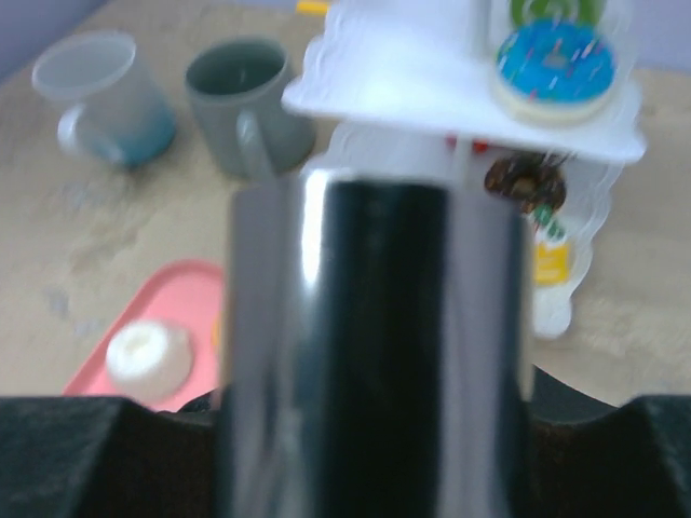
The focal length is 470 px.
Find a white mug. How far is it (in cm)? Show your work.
Pixel: (91, 92)
Endpoints: (72, 37), (133, 165)
Size in pixels = sqrt((133 - 72)^2 + (165 - 37)^2) = 142 px
True size: about 12.2 cm
Distance from the camera = focal length * true size / size in pixels = 470 * 12.2 / 142 = 40.4 cm
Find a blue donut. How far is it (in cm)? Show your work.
Pixel: (555, 58)
Endpoints: (498, 57), (614, 66)
Size in pixels = sqrt((614 - 498)^2 + (66 - 57)^2) = 116 px
True size: about 6.3 cm
Distance from the camera = focal length * true size / size in pixels = 470 * 6.3 / 116 = 25.5 cm
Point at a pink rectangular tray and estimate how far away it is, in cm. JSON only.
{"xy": [177, 299], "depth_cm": 36.5}
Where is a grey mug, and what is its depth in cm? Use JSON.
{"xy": [259, 139], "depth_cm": 36.2}
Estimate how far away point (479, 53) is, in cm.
29.6
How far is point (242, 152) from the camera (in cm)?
36.6
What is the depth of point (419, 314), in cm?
6.2
